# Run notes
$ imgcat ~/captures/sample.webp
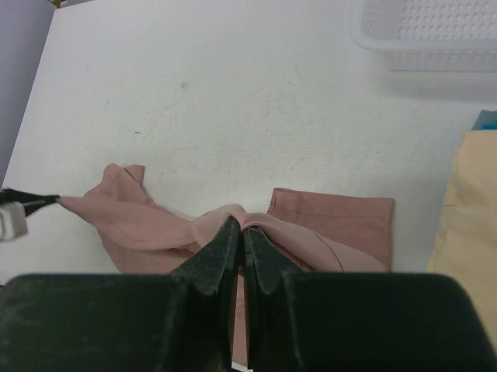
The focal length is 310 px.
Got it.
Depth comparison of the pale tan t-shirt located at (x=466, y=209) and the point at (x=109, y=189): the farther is the point at (x=109, y=189).
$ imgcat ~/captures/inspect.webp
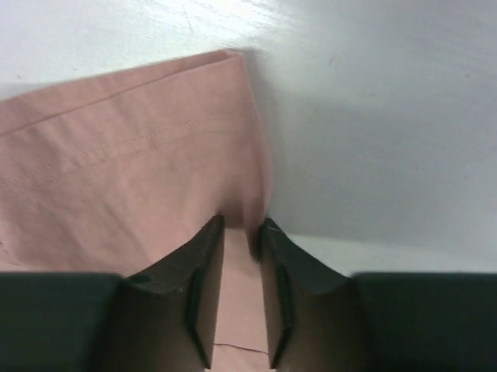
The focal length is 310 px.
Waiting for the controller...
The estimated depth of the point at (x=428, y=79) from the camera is 0.103 meters.
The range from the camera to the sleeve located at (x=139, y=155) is 0.132 meters.
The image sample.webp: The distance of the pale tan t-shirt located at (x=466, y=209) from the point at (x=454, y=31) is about 0.256 meters.
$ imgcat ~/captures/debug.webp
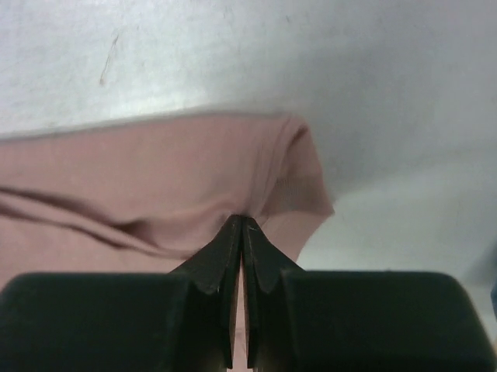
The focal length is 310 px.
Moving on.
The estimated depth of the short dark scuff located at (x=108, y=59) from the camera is 0.114 meters.
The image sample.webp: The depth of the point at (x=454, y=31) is 0.398 meters.
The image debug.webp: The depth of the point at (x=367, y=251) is 0.177 meters.
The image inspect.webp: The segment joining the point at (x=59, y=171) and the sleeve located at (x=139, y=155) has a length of 0.043 meters.
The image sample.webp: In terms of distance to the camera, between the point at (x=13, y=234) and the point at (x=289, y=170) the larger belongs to the point at (x=289, y=170).
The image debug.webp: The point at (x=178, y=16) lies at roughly 0.105 meters from the camera.
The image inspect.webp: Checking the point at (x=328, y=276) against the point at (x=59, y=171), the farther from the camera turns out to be the point at (x=59, y=171).
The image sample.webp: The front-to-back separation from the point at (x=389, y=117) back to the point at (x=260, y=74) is 0.097 meters.
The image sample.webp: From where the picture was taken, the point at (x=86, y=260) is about 0.565 meters away.
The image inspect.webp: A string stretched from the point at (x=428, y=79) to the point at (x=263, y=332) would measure 0.170 meters.
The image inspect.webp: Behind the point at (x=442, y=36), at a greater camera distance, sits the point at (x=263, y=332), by 0.102 meters.
